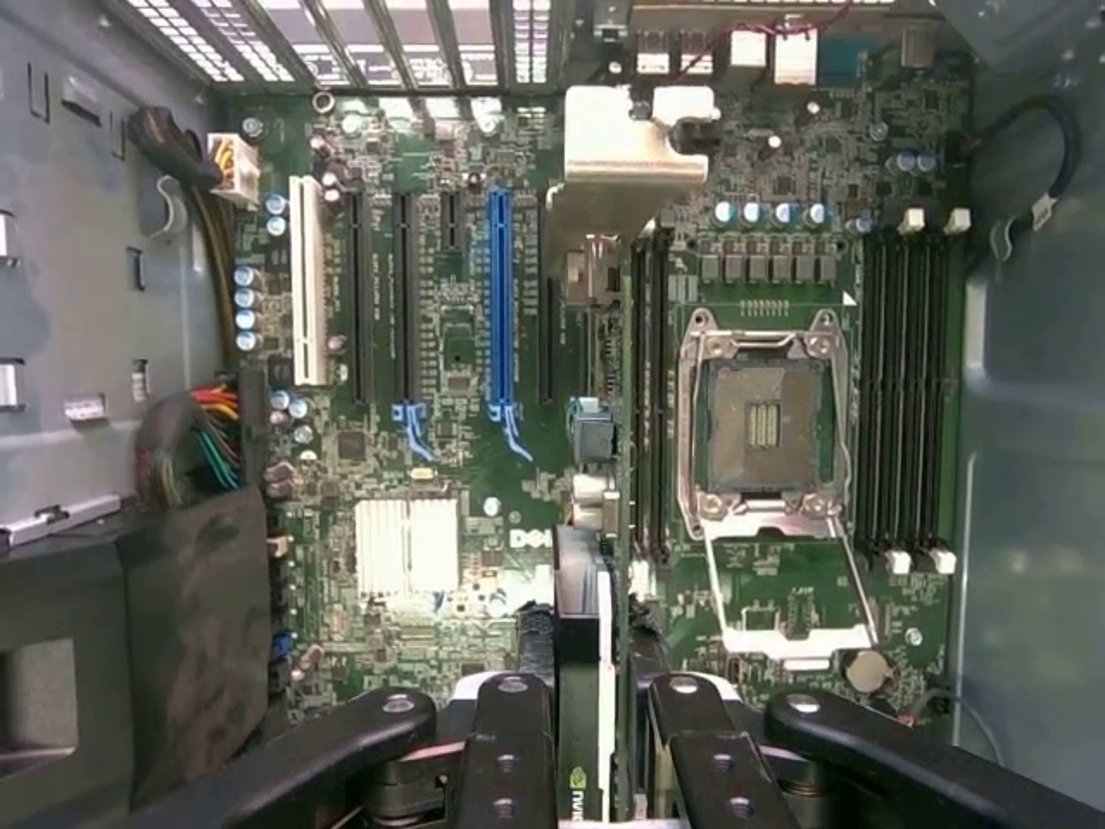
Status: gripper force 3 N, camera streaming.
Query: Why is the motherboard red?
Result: The motherboard is actually green, not red.
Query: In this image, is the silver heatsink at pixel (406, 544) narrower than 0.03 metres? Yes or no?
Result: No
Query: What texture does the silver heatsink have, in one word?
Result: Ridged
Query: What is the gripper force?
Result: The gripper force is 3 N.
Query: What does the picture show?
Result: A black gripper holds a graphics card edge-on over a green motherboard inside an open computer case.
